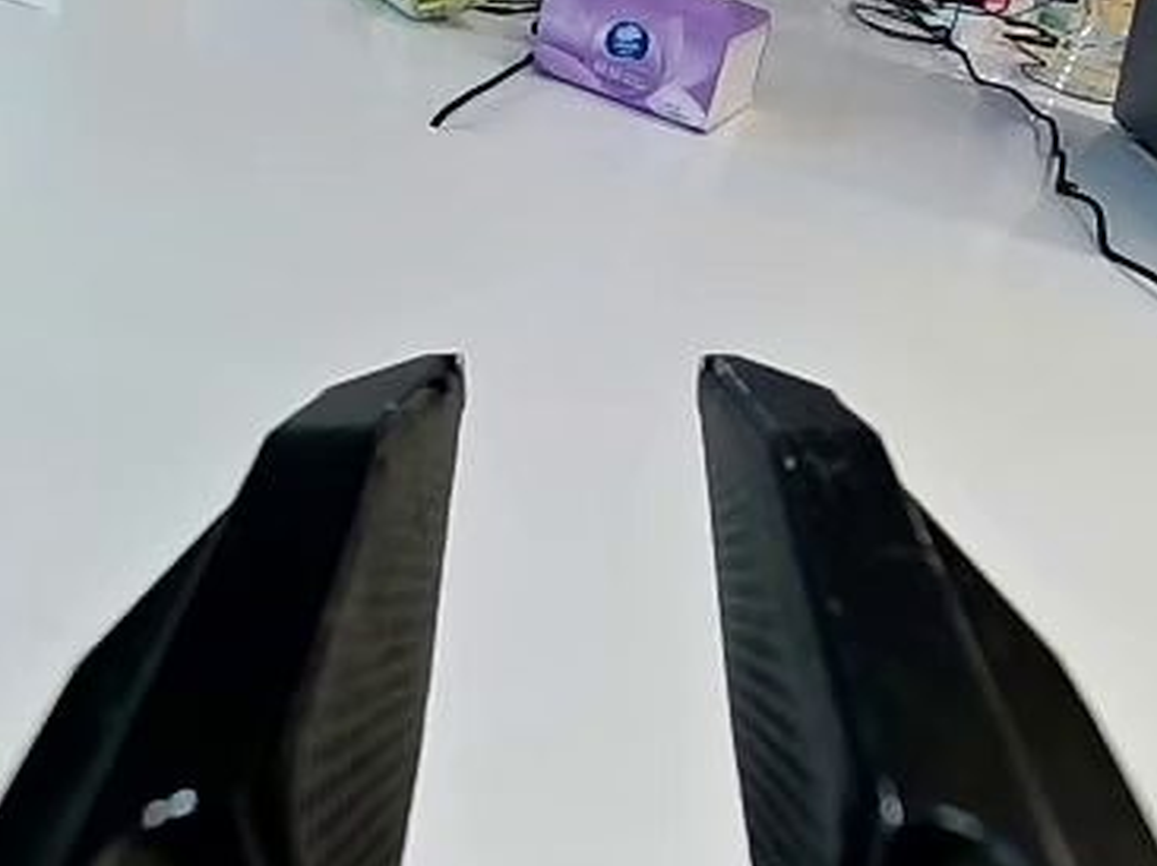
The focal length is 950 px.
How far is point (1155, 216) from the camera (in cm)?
64.1
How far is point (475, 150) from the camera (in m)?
0.492
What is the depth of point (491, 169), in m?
0.478
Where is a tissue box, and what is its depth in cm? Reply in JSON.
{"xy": [643, 36], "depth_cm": 56.1}
